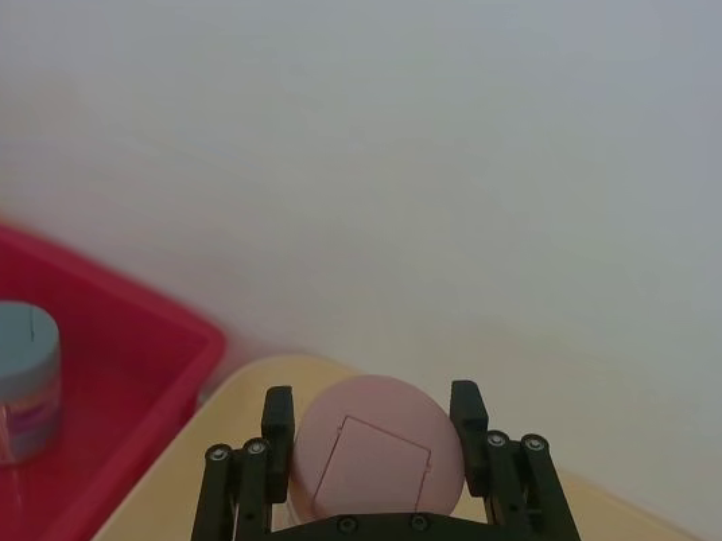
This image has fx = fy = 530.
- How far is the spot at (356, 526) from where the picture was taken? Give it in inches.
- 4.3 in
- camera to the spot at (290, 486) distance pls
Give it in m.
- 0.146 m
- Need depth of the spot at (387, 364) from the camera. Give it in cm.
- 30.3 cm
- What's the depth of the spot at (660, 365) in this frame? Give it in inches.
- 9.4 in
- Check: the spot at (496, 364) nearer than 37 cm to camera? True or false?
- True
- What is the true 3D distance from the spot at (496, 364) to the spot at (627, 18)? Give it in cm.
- 16.5 cm
